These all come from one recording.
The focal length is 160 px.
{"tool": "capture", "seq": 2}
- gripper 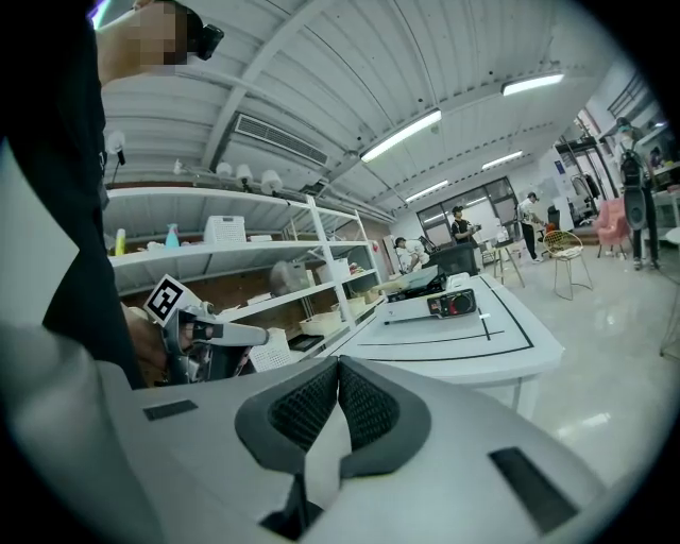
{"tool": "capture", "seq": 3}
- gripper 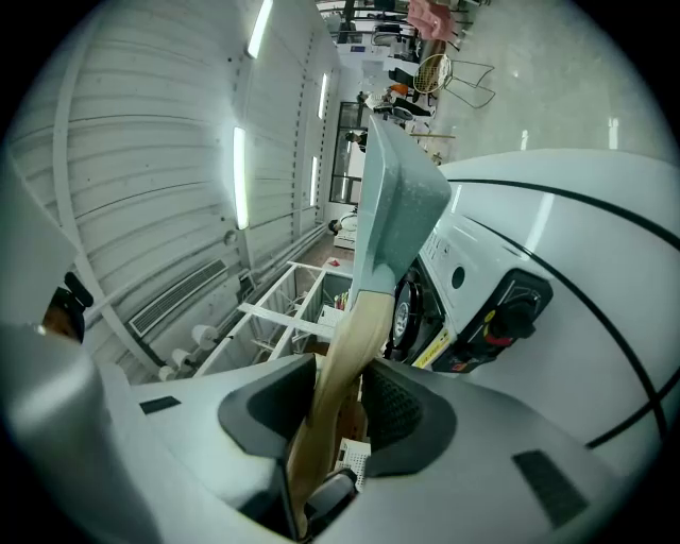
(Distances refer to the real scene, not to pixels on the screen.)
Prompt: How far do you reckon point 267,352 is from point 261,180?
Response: 257 cm

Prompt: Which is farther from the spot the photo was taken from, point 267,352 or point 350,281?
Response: point 350,281

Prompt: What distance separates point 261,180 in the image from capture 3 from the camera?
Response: 227 cm

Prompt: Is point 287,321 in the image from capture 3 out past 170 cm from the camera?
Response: no

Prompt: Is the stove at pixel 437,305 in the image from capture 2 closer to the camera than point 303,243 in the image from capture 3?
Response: yes

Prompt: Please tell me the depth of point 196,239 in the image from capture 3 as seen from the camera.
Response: 147 cm

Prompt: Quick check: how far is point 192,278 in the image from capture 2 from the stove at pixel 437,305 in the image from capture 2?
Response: 169 cm

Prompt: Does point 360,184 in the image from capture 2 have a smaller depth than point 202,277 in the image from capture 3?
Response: no

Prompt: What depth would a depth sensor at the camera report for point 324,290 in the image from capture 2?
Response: 223 cm

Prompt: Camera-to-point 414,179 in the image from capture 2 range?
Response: 328 cm

